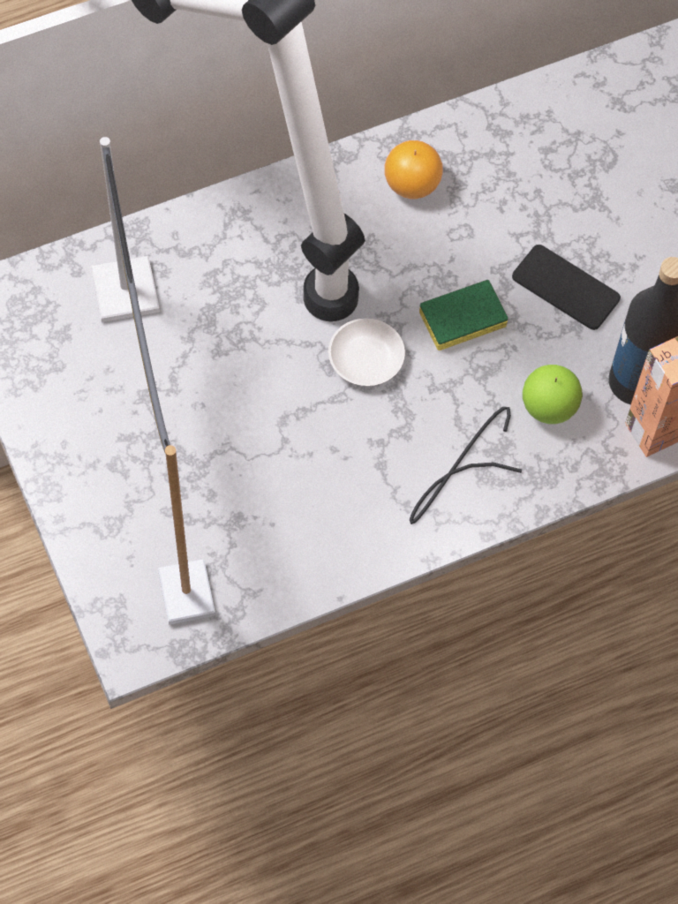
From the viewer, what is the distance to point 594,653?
3.607 meters

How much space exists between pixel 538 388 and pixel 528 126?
1.511 feet

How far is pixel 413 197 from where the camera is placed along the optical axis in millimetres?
2944

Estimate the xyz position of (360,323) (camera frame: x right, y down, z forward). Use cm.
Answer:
(2.9, -17.4, 287.1)

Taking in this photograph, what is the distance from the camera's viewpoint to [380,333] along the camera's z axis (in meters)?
2.872

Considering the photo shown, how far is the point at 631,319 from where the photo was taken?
268.5 cm

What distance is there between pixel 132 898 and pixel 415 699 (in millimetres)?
571

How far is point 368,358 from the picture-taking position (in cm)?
286.1

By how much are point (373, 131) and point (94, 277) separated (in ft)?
1.509

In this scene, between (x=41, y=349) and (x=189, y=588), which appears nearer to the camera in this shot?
(x=189, y=588)

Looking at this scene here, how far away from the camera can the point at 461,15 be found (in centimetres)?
310.5

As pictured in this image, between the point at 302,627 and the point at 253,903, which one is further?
the point at 253,903

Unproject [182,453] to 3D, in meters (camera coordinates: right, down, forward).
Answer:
(-0.207, 0.002, 2.799)

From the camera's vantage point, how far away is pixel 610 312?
290.1 cm

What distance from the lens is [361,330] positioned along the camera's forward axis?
287.4 cm

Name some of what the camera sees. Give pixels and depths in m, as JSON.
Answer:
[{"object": "bowl", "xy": [366, 351], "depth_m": 2.866}, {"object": "phone", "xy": [566, 287], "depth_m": 2.911}]

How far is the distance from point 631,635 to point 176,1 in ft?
5.189

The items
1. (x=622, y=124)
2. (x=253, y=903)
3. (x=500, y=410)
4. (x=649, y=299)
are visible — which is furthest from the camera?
(x=253, y=903)
